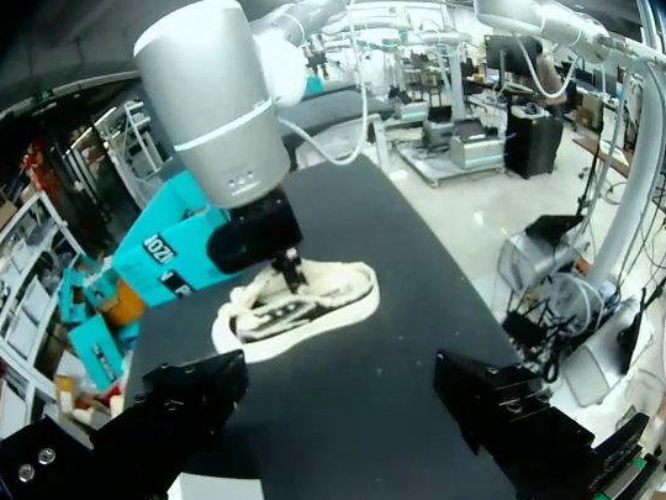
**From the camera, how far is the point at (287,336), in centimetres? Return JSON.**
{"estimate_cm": 34.4}

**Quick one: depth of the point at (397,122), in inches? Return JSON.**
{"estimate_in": 114.7}

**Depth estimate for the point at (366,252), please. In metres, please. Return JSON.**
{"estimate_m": 0.466}

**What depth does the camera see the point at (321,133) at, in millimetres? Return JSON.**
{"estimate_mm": 1305}

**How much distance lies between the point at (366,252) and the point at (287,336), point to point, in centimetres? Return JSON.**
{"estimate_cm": 20.8}

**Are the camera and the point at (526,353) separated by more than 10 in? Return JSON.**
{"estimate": true}

